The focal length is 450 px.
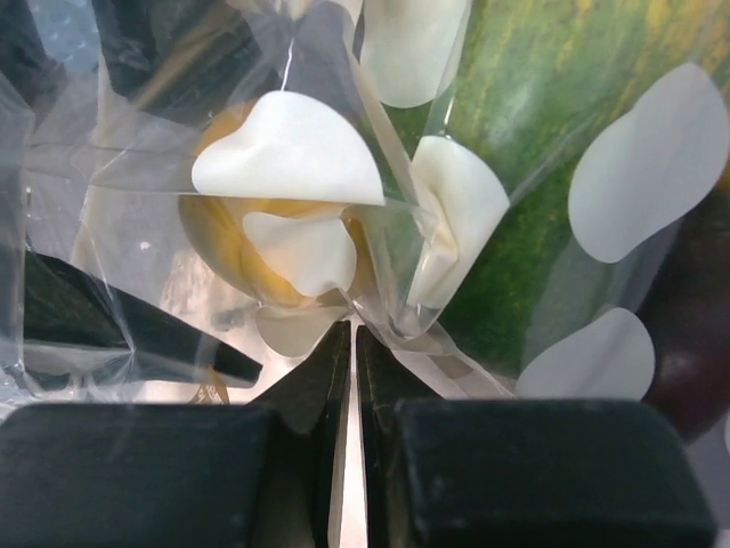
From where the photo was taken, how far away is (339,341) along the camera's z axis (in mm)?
124

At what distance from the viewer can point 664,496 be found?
0.030 metres

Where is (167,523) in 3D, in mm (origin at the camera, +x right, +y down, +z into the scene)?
(-13, 16, 30)

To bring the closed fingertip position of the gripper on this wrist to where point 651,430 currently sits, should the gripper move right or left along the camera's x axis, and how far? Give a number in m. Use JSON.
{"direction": "right", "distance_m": 0.024}

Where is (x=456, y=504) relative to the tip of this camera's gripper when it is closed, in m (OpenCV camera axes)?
(0.009, -0.002, -0.118)

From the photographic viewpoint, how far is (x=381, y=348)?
0.117 m

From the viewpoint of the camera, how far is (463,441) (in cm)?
3.3

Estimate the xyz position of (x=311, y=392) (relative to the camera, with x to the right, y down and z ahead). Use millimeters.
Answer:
(-9, 22, 88)

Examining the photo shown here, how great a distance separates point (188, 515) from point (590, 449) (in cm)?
2.9

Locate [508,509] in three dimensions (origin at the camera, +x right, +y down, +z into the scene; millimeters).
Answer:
(10, 16, 30)

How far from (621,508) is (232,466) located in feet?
0.094

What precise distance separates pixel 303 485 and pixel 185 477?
0.097ft

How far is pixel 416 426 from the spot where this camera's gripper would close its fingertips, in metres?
0.111

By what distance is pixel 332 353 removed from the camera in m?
0.114

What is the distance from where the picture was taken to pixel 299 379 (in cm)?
9.6

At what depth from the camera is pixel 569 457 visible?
3.2 centimetres

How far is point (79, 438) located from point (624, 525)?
0.039 m

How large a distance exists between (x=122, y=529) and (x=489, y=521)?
24 millimetres

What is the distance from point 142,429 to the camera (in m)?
0.034

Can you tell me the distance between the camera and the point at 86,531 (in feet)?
0.096
